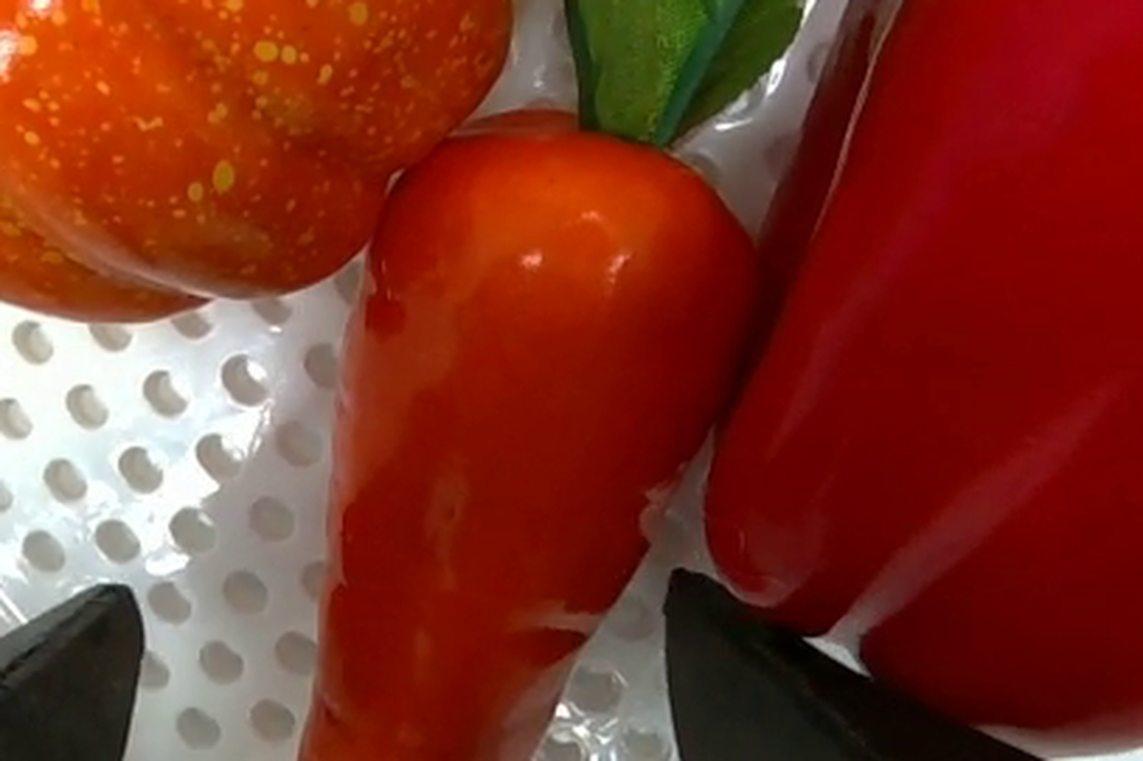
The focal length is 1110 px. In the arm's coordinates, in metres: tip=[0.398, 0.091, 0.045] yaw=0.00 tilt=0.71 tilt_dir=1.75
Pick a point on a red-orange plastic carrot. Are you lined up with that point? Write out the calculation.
Red-orange plastic carrot: at (490, 515)
Going straight down, the gripper lands at: (399, 608)
Offset right in the picture ≈ 0.016 m
Offset up in the picture ≈ 0.019 m
Picture right, in the arm's axes = (cos(yaw), sin(yaw)) = (cos(0.00), sin(0.00)) = (1.000, 0.000)
Picture up, in the arm's axes = (-sin(yaw), cos(yaw)) = (0.000, 1.000)
Move = offset right × picture right + offset up × picture up = 0.016 × (1.000, 0.000) + 0.019 × (0.000, 1.000) = (0.016, 0.019) m
Goal = tip + move = (0.398, 0.091) + (0.016, 0.019) = (0.414, 0.110) m
Length of the move = √(0.016² + 0.019²) = 0.025 m
Lined up (within 0.02 m)? 0.025 ≥ 0.02, so no
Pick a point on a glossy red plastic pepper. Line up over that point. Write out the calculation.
Glossy red plastic pepper: at (1051, 290)
Going straight down, the gripper lands at: (399, 608)
Offset right in the picture ≈ 0.060 m
Offset up in the picture ≈ 0.042 m
Picture right, in the arm's axes = (cos(yaw), sin(yaw)) = (cos(0.00), sin(0.00)) = (1.000, 0.000)
Picture up, in the arm's axes = (-sin(yaw), cos(yaw)) = (0.000, 1.000)
Move = offset right × picture right + offset up × picture up = 0.060 × (1.000, 0.000) + 0.042 × (0.000, 1.000) = (0.060, 0.042) m
Goal = tip + move = (0.398, 0.091) + (0.060, 0.042) = (0.458, 0.133) m
Length of the move = √(0.060² + 0.042²) = 0.073 m
Lined up already (within 0.02 m)? 0.073 ≥ 0.02, so no
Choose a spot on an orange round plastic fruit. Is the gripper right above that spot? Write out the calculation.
Orange round plastic fruit: at (99, 12)
Going straight down, the gripper lands at: (399, 608)
Offset right in the picture ≈ -0.008 m
Offset up in the picture ≈ 0.063 m
Picture right, in the arm's axes = (cos(yaw), sin(yaw)) = (cos(0.00), sin(0.00)) = (1.000, 0.000)
Picture up, in the arm's axes = (-sin(yaw), cos(yaw)) = (0.000, 1.000)
Move = offset right × picture right + offset up × picture up = -0.008 × (1.000, 0.000) + 0.063 × (0.000, 1.000) = (-0.008, 0.063) m
Goal = tip + move = (0.398, 0.091) + (-0.008, 0.063) = (0.390, 0.154) m
Length of the move = √((-0.008)² + 0.063²) = 0.064 m
Lined up (within 0.02 m)? 0.064 ≥ 0.02, so no
